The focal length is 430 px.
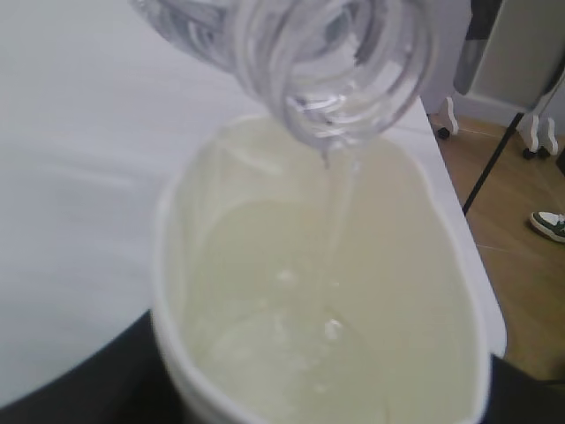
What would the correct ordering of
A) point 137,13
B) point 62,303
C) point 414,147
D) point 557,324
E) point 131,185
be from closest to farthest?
1. point 62,303
2. point 131,185
3. point 414,147
4. point 137,13
5. point 557,324

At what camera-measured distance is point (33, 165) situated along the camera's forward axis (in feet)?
0.868

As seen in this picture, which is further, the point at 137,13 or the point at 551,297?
the point at 551,297

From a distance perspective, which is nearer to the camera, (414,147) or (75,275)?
(75,275)

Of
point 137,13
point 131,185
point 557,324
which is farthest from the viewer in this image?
point 557,324

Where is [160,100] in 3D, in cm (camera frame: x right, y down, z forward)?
(-9.9, -7.8, 35.1)

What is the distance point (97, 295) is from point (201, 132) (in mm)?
155

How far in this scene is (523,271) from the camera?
53.87 inches

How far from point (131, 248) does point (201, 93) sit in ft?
0.602

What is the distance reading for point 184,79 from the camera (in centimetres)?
38.6

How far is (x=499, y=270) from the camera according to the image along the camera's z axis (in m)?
1.352

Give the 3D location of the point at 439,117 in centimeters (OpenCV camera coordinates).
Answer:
(73.3, -37.3, 204.4)

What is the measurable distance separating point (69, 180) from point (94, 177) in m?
0.014

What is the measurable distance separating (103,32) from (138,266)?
298 mm

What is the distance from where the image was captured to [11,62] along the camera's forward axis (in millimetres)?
349

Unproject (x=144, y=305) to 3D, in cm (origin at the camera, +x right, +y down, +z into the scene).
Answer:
(-6.6, 5.1, 20.8)

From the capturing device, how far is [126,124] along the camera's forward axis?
317 mm

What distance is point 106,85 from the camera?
352 mm

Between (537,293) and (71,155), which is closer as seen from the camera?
(71,155)

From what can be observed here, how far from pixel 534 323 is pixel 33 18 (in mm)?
1332

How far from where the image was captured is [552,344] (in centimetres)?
117.0

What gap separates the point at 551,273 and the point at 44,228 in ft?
5.006

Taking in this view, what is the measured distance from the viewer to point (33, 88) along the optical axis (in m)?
0.327
